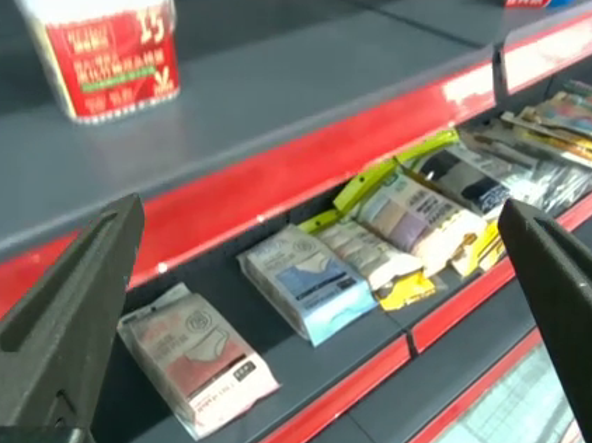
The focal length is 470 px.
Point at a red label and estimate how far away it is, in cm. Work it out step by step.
Location: (114, 51)
Endpoints: (61, 73), (174, 53)
Span in pixels = √((174 - 61)² + (73 - 53)²) = 115 px
Physical span ≈ 7.5 cm
Distance from the camera = focal length · physical span / span in pixels = 470 · 7.5 / 115 = 30.7 cm
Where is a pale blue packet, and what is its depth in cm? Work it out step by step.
Location: (313, 288)
Endpoints: (278, 309), (335, 255)
Span in pixels = √((335 - 278)² + (309 - 255)²) = 79 px
Physical span ≈ 12.8 cm
Distance from the camera = focal length · physical span / span in pixels = 470 · 12.8 / 79 = 76.2 cm
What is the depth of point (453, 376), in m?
1.075
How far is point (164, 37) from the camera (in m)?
0.313
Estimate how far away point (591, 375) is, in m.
0.092
